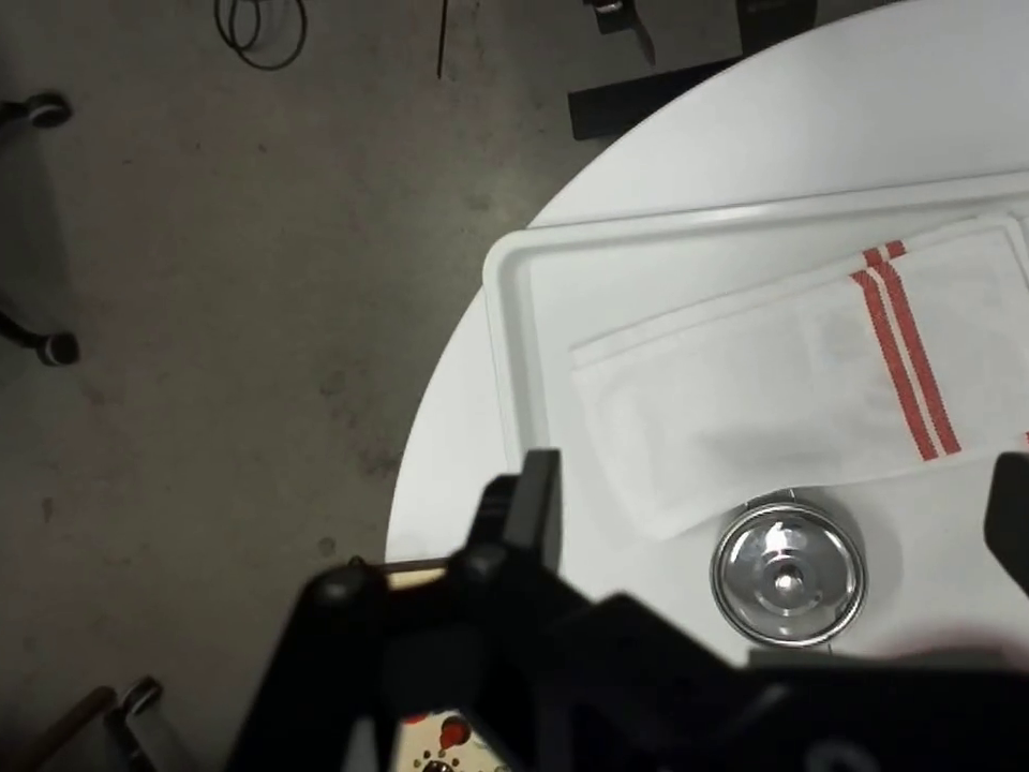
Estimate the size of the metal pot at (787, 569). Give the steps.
Actual size ≈ 9.4 cm
Edge pixels: (731, 526), (843, 628)
Apparent size = √((843 - 731)² + (628 - 526)²) = 151 px
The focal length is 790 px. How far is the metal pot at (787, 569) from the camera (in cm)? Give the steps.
Distance = focal length · actual size / apparent size = 790 · 9.4 / 151 = 49.2 cm
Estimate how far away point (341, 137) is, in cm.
133.5
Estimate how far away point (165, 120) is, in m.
1.391
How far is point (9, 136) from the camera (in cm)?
144.6
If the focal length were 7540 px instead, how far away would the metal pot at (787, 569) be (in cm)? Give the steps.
Distance = focal length · actual size / apparent size = 7540 · 9.4 / 151 = 469.4 cm
